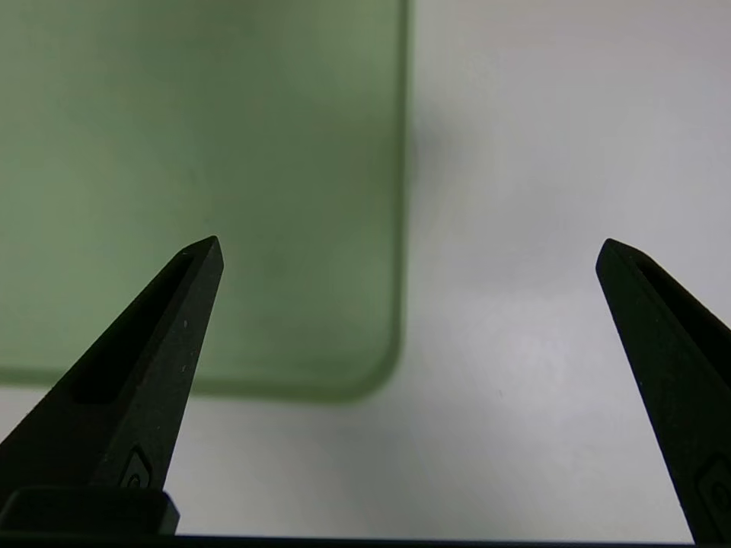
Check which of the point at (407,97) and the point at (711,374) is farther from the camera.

point at (407,97)

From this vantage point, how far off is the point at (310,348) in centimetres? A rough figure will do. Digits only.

26

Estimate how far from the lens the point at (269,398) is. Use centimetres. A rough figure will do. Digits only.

26

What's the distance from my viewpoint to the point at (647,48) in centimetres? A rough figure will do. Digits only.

24

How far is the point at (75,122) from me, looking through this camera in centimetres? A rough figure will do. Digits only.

26

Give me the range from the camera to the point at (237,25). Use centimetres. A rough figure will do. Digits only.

25

